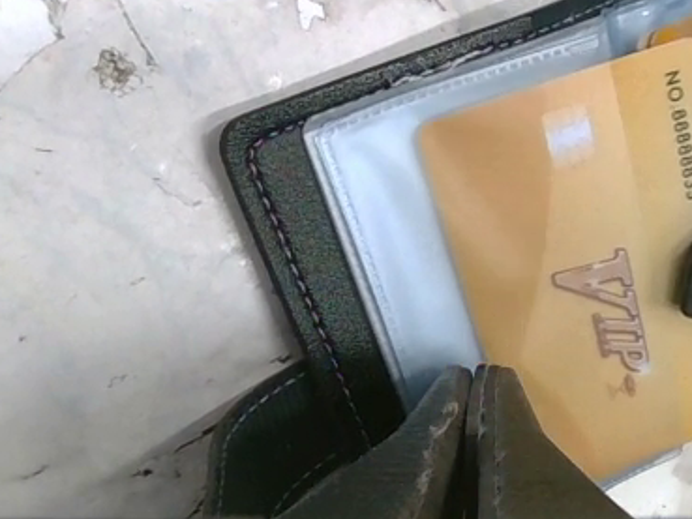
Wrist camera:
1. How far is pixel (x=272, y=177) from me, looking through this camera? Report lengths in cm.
12.9 centimeters
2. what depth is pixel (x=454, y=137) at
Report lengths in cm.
13.7 centimeters
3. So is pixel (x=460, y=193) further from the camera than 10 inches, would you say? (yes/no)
no
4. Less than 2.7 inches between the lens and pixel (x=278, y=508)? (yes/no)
no
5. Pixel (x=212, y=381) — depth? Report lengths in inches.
5.3 inches
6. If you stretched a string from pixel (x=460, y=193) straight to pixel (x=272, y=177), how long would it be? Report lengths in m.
0.032 meters
